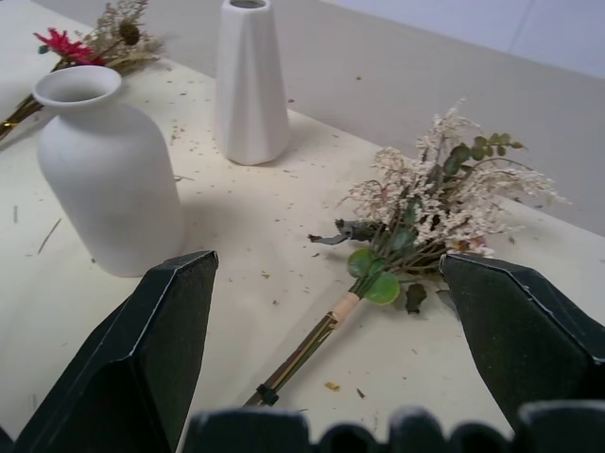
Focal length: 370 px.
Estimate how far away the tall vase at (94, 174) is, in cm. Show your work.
Real size ≈ 6.8 cm
Endpoints: (57, 196), (162, 136)
Size in pixels = √((162 − 57)² + (196 − 136)²) = 121 px
Depth = focal length × real size / size in pixels = 370 × 6.8 / 121 = 20.8 cm
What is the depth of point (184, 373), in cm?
7.5
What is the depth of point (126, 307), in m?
0.067
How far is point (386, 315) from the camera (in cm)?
24.7
